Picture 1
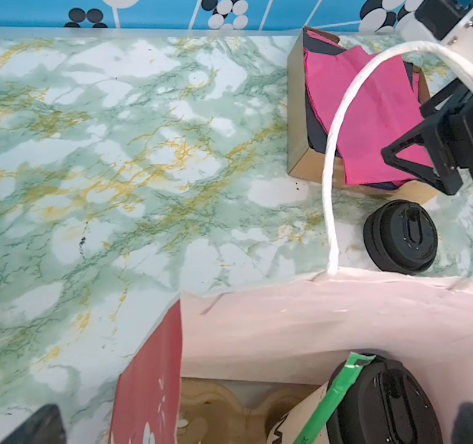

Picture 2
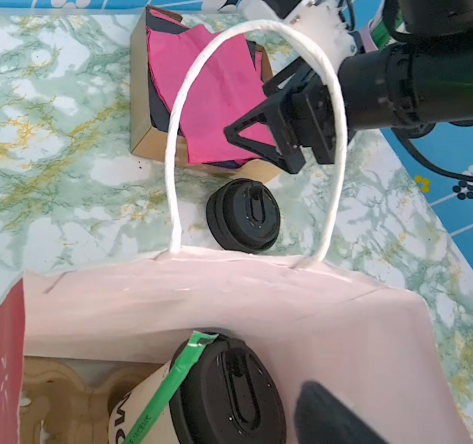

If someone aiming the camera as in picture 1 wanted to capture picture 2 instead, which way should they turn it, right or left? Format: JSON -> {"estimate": "right"}
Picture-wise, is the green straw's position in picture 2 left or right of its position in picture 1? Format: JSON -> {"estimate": "left"}
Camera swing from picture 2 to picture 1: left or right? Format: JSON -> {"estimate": "left"}
